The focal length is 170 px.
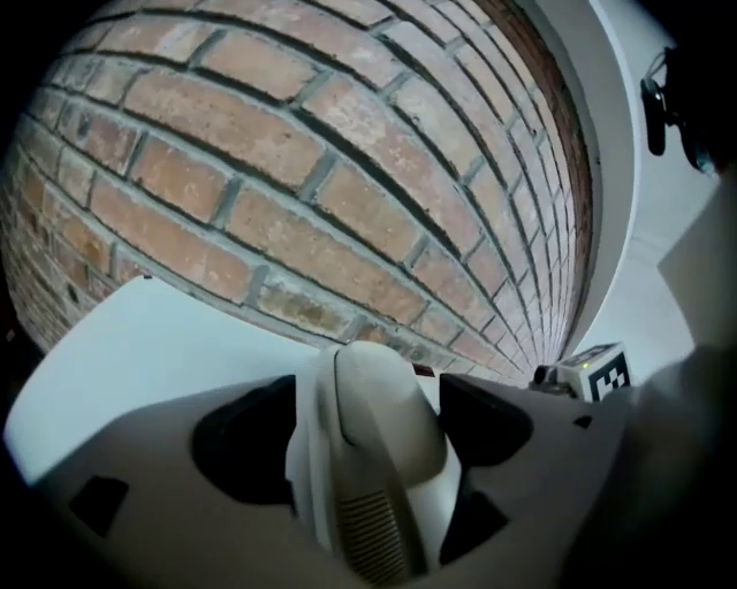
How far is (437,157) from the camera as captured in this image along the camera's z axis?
135 millimetres

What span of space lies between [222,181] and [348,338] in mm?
200

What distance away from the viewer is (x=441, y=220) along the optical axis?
168mm

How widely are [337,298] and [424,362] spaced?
208mm

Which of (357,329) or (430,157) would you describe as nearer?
(430,157)

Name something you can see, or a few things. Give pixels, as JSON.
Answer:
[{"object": "handset", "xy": [374, 443]}]

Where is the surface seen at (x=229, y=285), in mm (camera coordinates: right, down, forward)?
(-129, -6, 136)

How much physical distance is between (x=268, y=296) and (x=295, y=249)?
2.11 inches

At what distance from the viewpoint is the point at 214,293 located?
0.134 metres

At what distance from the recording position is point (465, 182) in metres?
0.155

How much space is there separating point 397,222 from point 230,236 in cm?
14.8

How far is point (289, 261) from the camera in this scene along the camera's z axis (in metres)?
0.145

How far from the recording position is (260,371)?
145mm

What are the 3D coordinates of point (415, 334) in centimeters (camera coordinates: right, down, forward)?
(6.5, 5.9, 24.0)

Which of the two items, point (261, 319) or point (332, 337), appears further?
point (332, 337)

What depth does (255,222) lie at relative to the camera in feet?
0.397

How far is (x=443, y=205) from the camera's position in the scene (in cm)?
16.1

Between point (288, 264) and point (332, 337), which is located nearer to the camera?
point (288, 264)
